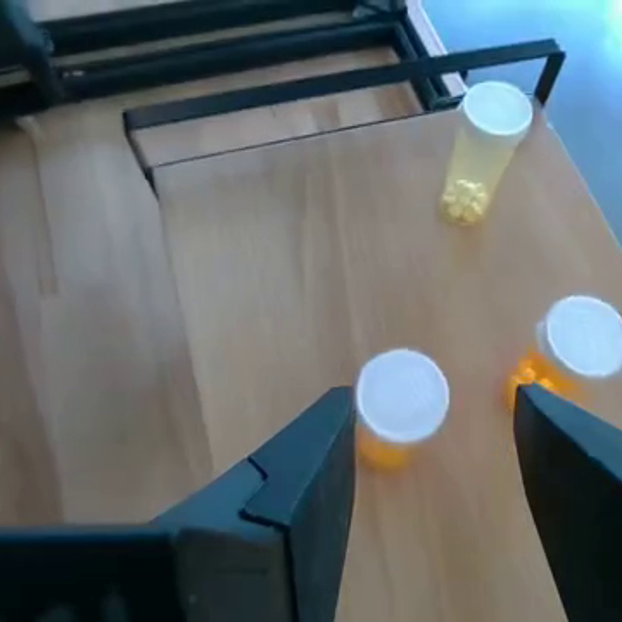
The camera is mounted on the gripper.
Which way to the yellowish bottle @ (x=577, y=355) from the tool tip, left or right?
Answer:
right
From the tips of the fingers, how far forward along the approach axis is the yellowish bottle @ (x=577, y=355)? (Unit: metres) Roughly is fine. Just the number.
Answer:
0.05
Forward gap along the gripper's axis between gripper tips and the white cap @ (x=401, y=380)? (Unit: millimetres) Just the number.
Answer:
45
